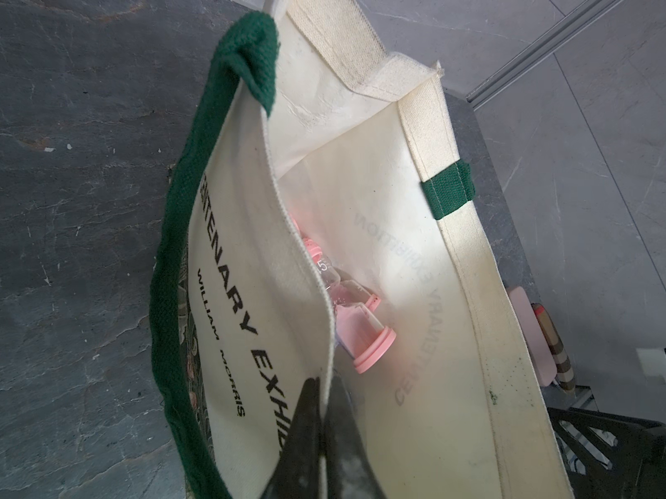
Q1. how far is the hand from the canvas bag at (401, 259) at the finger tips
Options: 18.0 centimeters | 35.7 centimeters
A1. 18.0 centimeters

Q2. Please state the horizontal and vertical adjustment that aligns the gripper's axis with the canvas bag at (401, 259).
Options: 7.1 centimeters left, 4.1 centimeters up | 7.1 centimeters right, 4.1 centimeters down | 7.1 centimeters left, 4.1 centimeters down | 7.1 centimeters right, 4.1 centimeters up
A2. 7.1 centimeters right, 4.1 centimeters down

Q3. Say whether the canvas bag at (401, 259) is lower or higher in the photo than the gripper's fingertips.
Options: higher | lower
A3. higher

